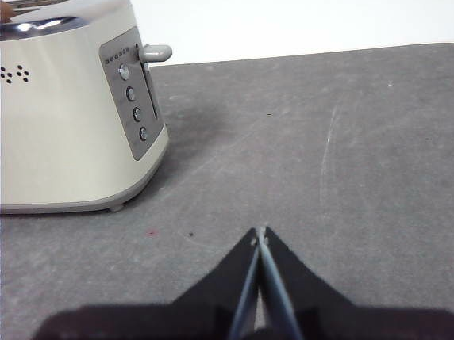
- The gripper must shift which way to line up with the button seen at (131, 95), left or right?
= left
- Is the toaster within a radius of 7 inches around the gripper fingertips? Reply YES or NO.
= NO.
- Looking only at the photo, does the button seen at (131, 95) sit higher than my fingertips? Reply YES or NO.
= YES.
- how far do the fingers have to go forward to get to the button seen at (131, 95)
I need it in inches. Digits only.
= 9.2
